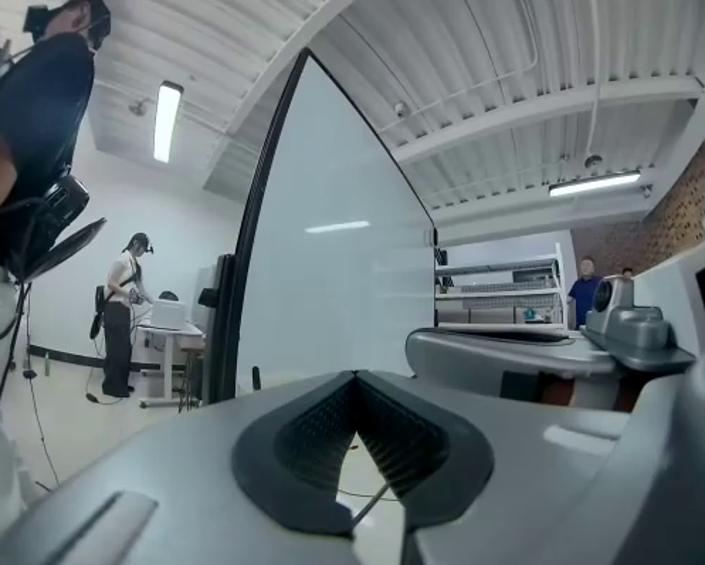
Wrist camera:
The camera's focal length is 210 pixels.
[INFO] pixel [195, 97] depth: 1356mm
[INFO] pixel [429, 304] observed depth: 1166mm
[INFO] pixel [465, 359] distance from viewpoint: 85mm
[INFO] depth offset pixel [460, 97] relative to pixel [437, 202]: -1834mm
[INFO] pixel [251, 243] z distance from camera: 289mm
